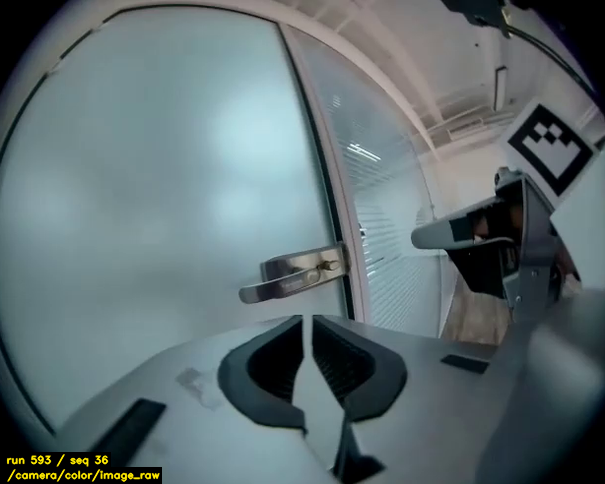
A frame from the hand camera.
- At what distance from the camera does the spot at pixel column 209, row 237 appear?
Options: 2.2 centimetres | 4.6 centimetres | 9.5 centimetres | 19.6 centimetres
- 19.6 centimetres
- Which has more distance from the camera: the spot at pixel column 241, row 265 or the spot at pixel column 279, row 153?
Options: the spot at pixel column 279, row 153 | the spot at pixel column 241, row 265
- the spot at pixel column 279, row 153
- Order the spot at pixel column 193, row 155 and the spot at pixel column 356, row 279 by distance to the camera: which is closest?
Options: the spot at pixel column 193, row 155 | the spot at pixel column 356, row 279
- the spot at pixel column 193, row 155
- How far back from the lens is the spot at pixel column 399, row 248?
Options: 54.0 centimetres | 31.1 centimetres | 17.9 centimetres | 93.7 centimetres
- 54.0 centimetres
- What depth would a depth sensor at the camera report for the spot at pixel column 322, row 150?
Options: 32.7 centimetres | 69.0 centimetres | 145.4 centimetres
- 32.7 centimetres
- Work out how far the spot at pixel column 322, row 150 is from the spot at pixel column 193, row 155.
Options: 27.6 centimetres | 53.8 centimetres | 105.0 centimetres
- 27.6 centimetres
